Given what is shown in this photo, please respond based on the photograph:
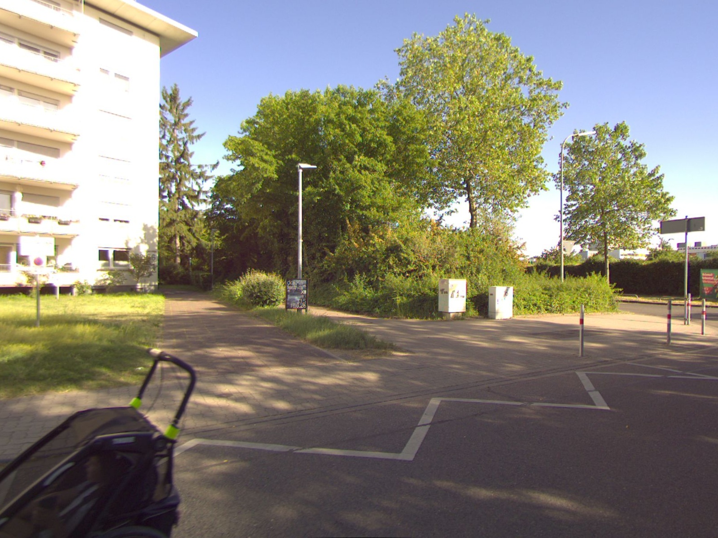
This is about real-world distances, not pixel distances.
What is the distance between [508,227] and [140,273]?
72.3 feet

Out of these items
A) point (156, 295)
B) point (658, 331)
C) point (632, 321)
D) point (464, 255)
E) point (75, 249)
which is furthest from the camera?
point (75, 249)

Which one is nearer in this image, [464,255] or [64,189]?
[464,255]

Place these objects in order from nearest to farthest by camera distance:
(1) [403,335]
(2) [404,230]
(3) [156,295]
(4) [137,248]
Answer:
(1) [403,335] < (2) [404,230] < (3) [156,295] < (4) [137,248]

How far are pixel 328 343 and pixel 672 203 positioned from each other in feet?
89.5

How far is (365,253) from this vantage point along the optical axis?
1969 centimetres

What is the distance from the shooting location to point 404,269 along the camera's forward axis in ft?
56.2

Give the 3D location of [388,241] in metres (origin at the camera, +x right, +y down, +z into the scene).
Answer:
(1.35, -1.20, 20.26)

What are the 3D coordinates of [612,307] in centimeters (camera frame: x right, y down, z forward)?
(1070, 157, 1844)

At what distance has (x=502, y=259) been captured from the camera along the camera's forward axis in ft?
59.2

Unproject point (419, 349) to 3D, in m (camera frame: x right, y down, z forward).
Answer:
(1.16, 1.47, 8.41)

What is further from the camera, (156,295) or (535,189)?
(535,189)

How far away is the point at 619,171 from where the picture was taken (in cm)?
2737

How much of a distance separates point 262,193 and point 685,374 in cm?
1924

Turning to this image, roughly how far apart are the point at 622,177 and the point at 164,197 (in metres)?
43.5

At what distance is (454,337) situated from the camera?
32.3 ft

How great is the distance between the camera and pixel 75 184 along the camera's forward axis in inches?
1004

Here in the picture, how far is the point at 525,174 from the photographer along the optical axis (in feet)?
80.0

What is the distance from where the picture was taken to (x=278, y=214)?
30758 mm

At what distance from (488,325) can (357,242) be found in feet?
32.0

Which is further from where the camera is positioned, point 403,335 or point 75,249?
point 75,249

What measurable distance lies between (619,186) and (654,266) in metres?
10.8

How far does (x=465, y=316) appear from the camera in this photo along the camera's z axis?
45.2 ft
